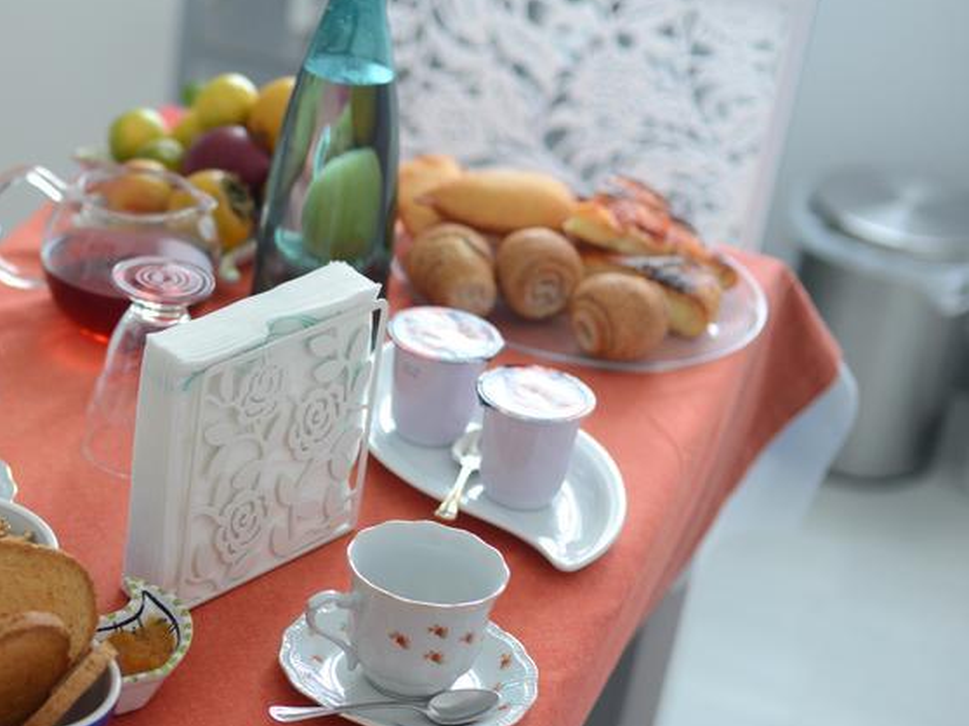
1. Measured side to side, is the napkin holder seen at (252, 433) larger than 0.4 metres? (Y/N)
N
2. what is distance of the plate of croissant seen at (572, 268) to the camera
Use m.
2.221 metres
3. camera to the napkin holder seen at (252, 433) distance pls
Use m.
1.901 metres
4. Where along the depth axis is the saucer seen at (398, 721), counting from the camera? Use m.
1.833 metres
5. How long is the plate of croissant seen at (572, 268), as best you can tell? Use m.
0.286 metres
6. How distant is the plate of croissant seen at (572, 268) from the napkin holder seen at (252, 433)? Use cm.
43.0 centimetres
